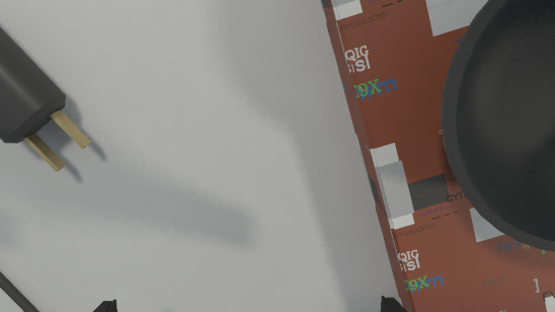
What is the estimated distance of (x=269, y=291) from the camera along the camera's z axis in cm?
19.0

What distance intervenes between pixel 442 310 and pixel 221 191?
9.1 centimetres

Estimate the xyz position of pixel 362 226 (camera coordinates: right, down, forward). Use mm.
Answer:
(33, 28, 184)

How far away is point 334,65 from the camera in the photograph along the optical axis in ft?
0.549

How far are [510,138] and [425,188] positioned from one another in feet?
0.098

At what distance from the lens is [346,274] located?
189 millimetres

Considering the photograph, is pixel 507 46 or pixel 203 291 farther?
pixel 203 291

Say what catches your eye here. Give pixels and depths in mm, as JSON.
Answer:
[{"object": "plug", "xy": [2, 83], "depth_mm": 145}, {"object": "book", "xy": [412, 172], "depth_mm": 154}, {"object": "bowl", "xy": [525, 111], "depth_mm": 146}]

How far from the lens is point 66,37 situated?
0.161 metres

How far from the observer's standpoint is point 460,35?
0.143m

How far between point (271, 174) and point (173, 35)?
0.062m

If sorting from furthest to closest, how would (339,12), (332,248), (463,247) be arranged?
(332,248)
(463,247)
(339,12)

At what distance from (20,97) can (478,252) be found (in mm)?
160

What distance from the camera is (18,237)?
0.179 meters

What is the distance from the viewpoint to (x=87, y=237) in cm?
18.0

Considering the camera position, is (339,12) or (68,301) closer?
(339,12)

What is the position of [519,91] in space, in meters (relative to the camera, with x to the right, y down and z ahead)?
(0.074, -0.020, 0.144)

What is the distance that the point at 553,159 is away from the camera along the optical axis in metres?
0.150
